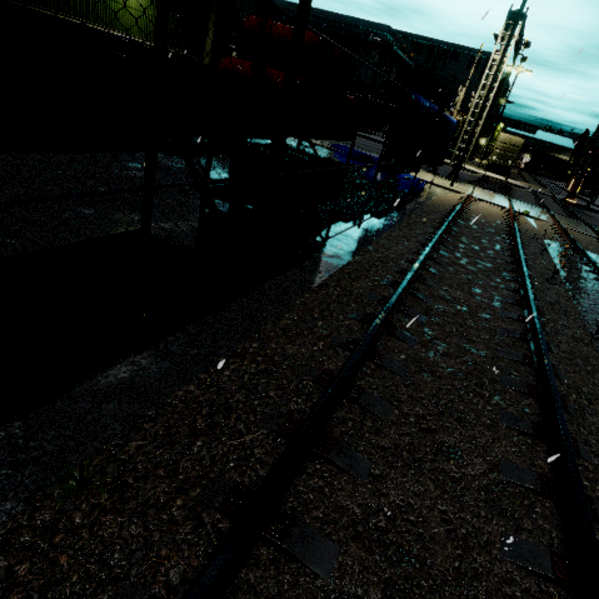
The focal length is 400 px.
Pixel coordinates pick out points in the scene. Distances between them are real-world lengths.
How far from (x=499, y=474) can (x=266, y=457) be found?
199 centimetres

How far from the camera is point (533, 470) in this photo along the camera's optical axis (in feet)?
11.0

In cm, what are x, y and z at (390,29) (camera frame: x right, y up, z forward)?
(960, 2825, 4042)

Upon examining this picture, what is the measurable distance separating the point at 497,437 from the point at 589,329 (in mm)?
5076

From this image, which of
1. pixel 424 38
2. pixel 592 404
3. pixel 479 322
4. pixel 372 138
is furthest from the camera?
pixel 424 38

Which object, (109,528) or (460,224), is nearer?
(109,528)

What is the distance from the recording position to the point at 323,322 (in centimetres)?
496

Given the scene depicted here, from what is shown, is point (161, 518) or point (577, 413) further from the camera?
point (577, 413)

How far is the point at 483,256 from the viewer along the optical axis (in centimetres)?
950

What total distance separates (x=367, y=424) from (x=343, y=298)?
2468 millimetres

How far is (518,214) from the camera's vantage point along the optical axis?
18292 mm

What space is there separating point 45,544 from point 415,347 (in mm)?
3873

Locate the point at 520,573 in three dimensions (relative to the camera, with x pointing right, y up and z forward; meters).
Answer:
(1.47, -1.81, 2.59)

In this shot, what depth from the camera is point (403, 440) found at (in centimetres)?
343

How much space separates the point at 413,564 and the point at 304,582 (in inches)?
28.4

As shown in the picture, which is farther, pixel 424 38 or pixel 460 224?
pixel 424 38

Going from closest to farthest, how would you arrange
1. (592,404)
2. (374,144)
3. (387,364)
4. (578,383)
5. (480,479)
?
(480,479)
(387,364)
(592,404)
(578,383)
(374,144)

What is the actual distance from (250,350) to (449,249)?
676 centimetres

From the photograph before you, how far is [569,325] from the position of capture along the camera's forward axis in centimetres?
693

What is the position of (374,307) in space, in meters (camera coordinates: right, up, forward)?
(1.07, -0.10, 5.55)

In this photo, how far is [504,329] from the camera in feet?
19.5

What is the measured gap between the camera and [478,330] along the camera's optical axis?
225 inches

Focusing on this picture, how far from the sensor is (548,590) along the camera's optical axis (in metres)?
2.51
